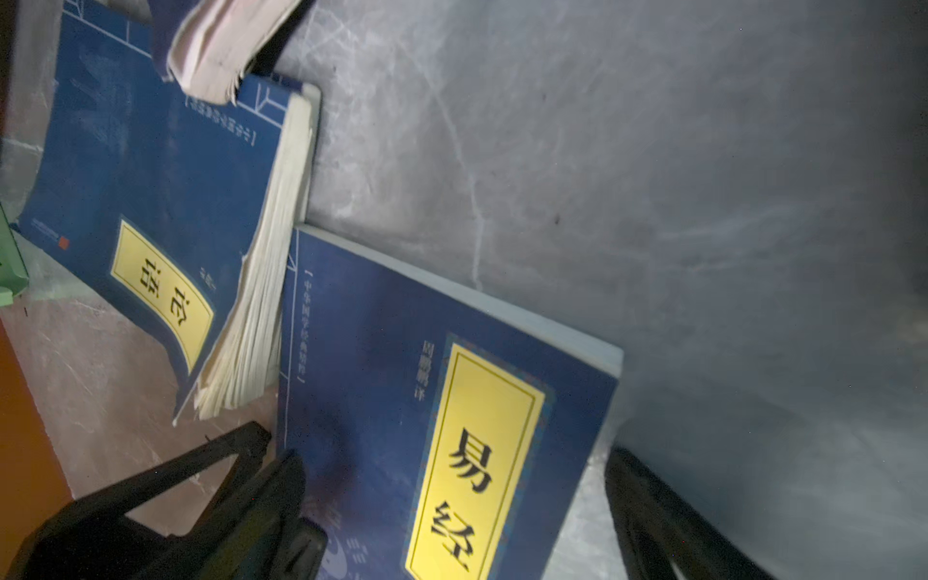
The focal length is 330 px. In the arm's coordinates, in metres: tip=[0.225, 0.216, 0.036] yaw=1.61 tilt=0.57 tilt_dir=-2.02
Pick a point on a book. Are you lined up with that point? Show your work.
Book: at (446, 397)
Going straight down, the gripper lands at: (466, 444)
Error right in the picture ≈ -0.007 m
Error up in the picture ≈ 0.013 m
Picture right, in the arm's axes = (cos(yaw), sin(yaw)) = (cos(1.61), sin(1.61)) = (-0.039, 0.999)
Picture up, in the arm's axes = (-sin(yaw), cos(yaw)) = (-0.999, -0.039)
Move = error right · picture right + error up · picture up = -0.007 · (-0.039, 0.999) + 0.013 · (-0.999, -0.039) = (-0.013, -0.007) m
Target = tip + move = (0.225, 0.216) + (-0.013, -0.007) = (0.212, 0.209) m
Length of the move = √((-0.013)² + (-0.007)²) = 0.015 m
Lined up (within 0.02 m)? 0.015 < 0.02, so yes
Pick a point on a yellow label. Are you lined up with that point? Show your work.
Yellow label: at (491, 405)
Going straight down, the gripper lands at: (466, 444)
Error right in the picture ≈ 0.009 m
Error up in the picture ≈ 0.015 m
Picture right, in the arm's axes = (cos(yaw), sin(yaw)) = (cos(1.61), sin(1.61)) = (-0.039, 0.999)
Picture up, in the arm's axes = (-sin(yaw), cos(yaw)) = (-0.999, -0.039)
Move = error right · picture right + error up · picture up = 0.009 · (-0.039, 0.999) + 0.015 · (-0.999, -0.039) = (-0.015, 0.008) m
Target = tip + move = (0.225, 0.216) + (-0.015, 0.008) = (0.210, 0.224) m
Length of the move = √((-0.015)² + 0.008²) = 0.017 m
Lined up (within 0.02 m)? 0.017 < 0.02, so yes
